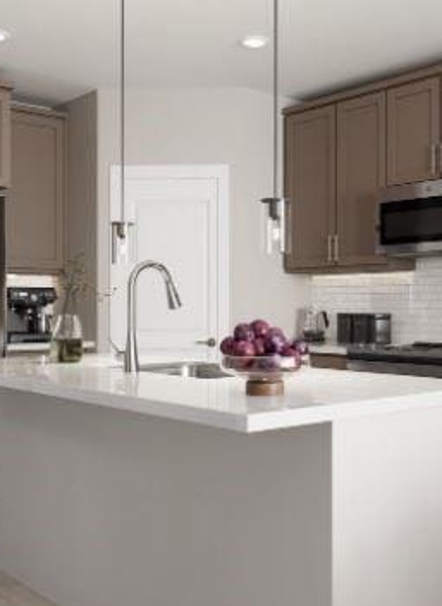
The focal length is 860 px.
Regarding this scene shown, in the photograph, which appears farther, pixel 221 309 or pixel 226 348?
pixel 221 309

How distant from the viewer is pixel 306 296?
6034mm

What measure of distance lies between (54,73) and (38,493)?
2734 mm

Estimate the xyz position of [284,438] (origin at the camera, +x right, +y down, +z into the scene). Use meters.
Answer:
(0.18, 0.37, 2.40)

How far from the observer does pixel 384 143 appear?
16.7 feet

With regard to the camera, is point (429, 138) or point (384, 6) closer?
point (384, 6)

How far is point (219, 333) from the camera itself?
18.6 feet

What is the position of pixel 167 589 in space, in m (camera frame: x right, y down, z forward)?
(-0.17, 0.91, 2.88)

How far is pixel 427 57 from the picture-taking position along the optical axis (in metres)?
4.82

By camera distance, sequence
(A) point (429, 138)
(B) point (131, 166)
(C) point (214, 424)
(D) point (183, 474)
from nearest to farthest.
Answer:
(C) point (214, 424) → (D) point (183, 474) → (A) point (429, 138) → (B) point (131, 166)

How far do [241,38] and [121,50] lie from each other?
0.67 m

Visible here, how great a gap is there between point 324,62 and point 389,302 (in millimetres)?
1601

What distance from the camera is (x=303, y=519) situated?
2.34m

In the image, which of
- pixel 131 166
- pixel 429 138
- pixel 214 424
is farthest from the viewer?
pixel 131 166

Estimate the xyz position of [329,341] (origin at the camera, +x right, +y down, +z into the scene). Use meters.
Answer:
(0.74, 0.26, 5.93)

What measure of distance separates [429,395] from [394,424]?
0.41 feet

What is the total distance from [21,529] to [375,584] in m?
1.86

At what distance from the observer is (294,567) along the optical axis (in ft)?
7.76

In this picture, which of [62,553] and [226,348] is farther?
[62,553]

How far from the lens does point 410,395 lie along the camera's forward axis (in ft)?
7.69

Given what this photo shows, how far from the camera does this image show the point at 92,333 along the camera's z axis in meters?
5.76

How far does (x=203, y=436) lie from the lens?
274 centimetres

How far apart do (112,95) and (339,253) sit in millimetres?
1831
